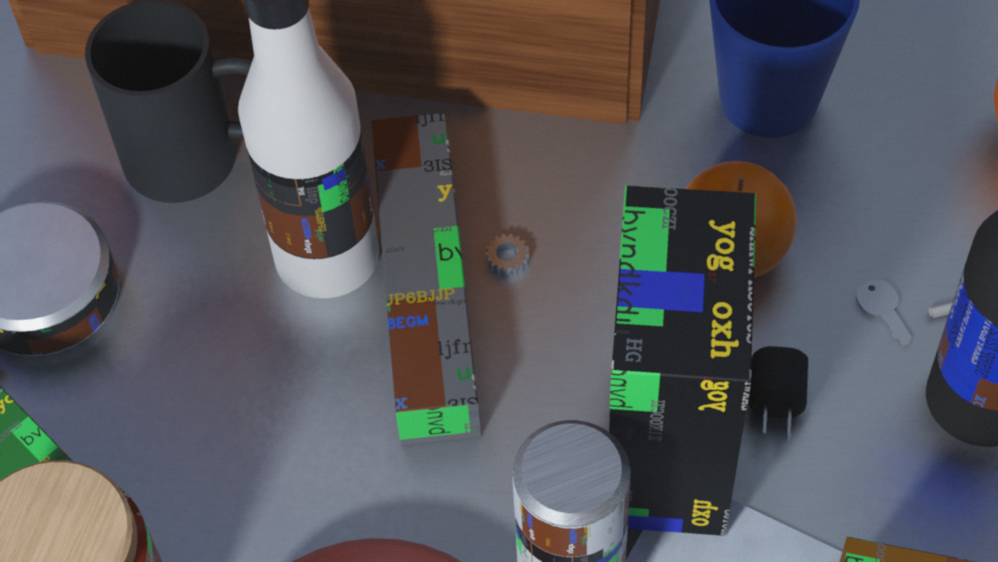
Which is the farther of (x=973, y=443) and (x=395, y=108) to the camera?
(x=395, y=108)

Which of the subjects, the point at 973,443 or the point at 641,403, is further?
the point at 973,443

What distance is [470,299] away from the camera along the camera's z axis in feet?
3.44

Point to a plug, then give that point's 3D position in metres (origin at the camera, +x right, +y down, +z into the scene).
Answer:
(778,384), at (0.147, 0.054, 0.983)

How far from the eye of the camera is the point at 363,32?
108.3 cm

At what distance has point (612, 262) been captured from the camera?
41.75 inches

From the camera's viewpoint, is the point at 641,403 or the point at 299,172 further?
the point at 299,172

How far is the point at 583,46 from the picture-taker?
1.06 m

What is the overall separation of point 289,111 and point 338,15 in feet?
0.55

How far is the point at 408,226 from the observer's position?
1.03 m

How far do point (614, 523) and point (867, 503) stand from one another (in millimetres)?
190

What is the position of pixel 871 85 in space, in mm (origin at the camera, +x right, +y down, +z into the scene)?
(223, -117, 1122)

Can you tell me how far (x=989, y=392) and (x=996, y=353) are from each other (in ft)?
0.12

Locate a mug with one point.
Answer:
[175, 119]

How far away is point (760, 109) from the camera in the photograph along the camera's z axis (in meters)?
1.08

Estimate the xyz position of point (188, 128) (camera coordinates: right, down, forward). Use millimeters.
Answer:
(-172, -85, 1041)

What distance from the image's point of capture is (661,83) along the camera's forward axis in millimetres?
1128

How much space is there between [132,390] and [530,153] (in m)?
0.27

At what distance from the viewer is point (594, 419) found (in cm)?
100.7
